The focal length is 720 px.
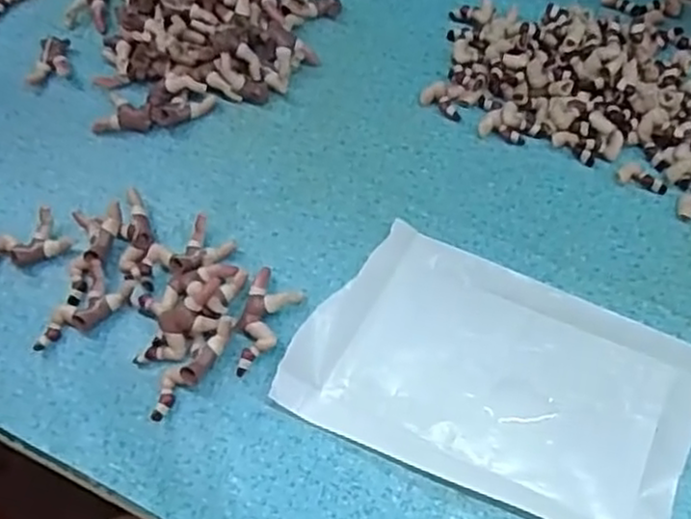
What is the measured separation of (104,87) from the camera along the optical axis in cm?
47.6

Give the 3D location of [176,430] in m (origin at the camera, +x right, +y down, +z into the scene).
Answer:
(-0.085, 0.087, 0.378)

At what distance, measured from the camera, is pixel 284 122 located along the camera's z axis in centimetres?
45.3

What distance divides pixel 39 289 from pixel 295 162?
6.33 inches

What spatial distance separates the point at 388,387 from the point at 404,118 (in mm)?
169

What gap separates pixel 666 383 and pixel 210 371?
23.5 cm

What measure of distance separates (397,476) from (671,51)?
0.30 meters

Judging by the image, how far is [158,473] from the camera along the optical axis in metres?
0.37

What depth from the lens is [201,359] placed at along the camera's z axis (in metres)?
0.38

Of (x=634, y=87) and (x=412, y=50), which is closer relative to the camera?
(x=634, y=87)

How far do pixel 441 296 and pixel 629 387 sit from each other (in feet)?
0.35

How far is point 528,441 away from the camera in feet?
1.16

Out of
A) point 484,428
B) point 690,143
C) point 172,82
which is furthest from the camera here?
point 172,82

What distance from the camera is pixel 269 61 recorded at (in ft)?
1.51

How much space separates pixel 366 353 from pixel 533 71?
0.19 m

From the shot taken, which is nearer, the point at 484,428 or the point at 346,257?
the point at 484,428

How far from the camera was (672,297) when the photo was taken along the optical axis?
373 millimetres

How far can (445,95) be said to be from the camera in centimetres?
43.7

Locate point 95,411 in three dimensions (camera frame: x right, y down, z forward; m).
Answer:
(-0.129, 0.079, 0.390)

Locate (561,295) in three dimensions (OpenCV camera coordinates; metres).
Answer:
(0.117, 0.020, 0.381)

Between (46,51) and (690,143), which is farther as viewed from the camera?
(46,51)

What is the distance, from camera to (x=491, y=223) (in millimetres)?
406

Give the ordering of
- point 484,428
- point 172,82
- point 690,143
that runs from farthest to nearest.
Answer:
point 172,82 > point 690,143 > point 484,428
